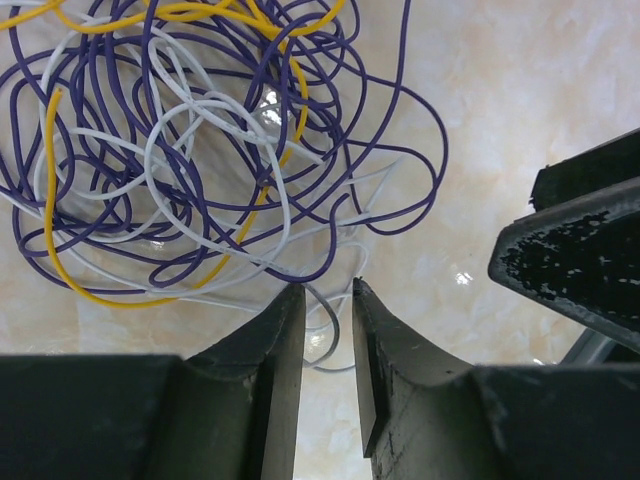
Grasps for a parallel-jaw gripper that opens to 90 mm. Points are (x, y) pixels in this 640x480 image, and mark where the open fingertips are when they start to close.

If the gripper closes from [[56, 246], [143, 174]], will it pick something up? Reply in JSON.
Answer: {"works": false, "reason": "blocked"}

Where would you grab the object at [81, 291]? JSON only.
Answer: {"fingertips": [[38, 304], [126, 233]]}

